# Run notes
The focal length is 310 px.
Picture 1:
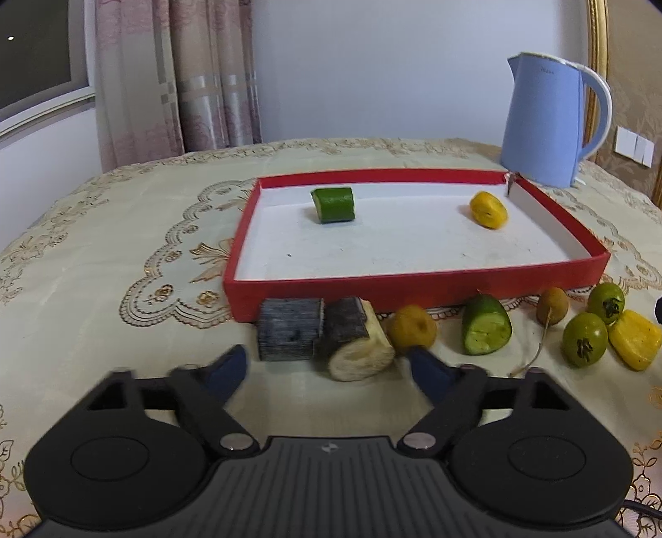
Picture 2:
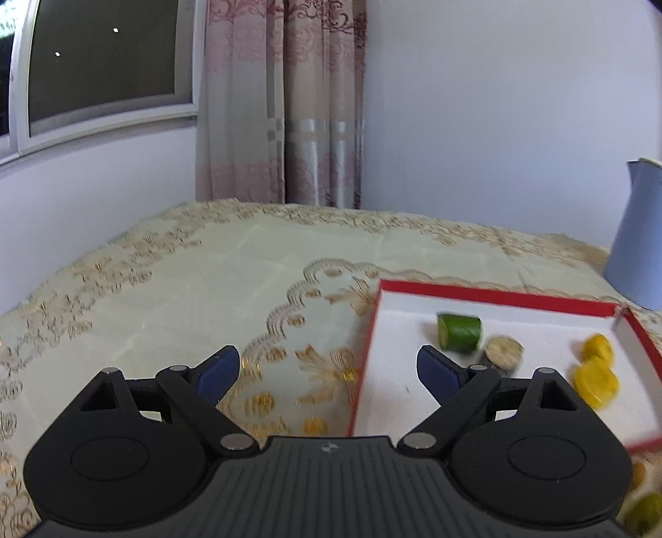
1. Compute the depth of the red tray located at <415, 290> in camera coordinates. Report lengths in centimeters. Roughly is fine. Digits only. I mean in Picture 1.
19
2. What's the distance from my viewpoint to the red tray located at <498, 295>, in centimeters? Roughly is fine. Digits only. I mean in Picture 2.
29
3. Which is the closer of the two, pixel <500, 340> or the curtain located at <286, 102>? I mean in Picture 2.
pixel <500, 340>
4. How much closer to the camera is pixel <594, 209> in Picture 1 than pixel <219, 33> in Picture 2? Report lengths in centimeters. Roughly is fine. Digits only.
29
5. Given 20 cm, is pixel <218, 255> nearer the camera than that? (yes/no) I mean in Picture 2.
no
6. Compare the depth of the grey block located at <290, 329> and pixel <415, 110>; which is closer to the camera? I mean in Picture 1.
grey block located at <290, 329>
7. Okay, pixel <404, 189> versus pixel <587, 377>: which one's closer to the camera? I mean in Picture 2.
pixel <587, 377>
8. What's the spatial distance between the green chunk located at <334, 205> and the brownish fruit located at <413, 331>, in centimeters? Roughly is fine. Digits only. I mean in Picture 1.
15
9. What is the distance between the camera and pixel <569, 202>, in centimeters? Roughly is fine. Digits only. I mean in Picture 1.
37
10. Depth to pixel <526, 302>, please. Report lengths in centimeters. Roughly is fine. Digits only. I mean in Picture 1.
20
